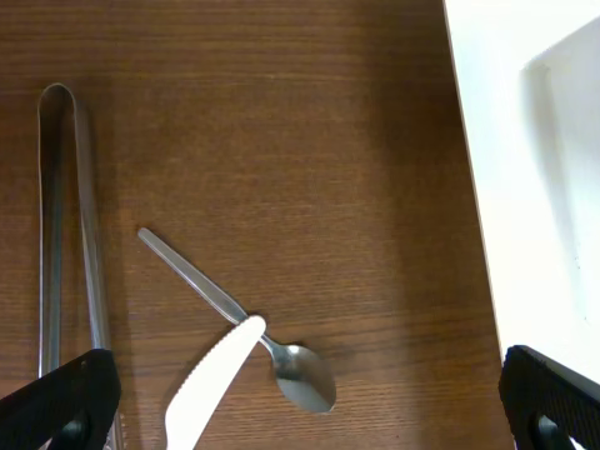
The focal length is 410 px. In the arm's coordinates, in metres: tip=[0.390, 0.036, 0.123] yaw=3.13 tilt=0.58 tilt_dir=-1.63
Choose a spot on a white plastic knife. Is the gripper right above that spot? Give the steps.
White plastic knife: at (195, 400)
Spot straight below the gripper: (303, 314)
Error right in the picture ≈ -0.057 m
Error up in the picture ≈ -0.046 m
Picture right, in the arm's axes = (cos(yaw), sin(yaw)) = (cos(3.13), sin(3.13)) = (-1.000, 0.012)
Picture up, in the arm's axes = (-sin(yaw), cos(yaw)) = (-0.012, -1.000)
Move = error right × picture right + error up × picture up = -0.057 × (-1.000, 0.012) + (-0.046) × (-0.012, -1.000) = (0.058, 0.045) m
Goal = tip + move = (0.390, 0.036) + (0.058, 0.045) = (0.448, 0.081) m
Distance to move = √(0.058² + 0.045²) = 0.073 m
Lined up (within 0.02 m)? 0.073 ≥ 0.02, so no
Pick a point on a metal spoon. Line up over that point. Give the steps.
Metal spoon: at (304, 376)
Spot straight below the gripper: (303, 314)
Error right in the picture ≈ 0.000 m
Error up in the picture ≈ -0.031 m
Picture right, in the arm's axes = (cos(yaw), sin(yaw)) = (cos(3.13), sin(3.13)) = (-1.000, 0.012)
Picture up, in the arm's axes = (-sin(yaw), cos(yaw)) = (-0.012, -1.000)
Move = error right × picture right + error up × picture up = 0.000 × (-1.000, 0.012) + (-0.031) × (-0.012, -1.000) = (0.000, 0.031) m
Goal = tip + move = (0.390, 0.036) + (0.000, 0.031) = (0.390, 0.067) m
Distance to move = √(0.000² + 0.031²) = 0.031 m
Lined up to begin with (within 0.02 m)? 0.031 ≥ 0.02, so no
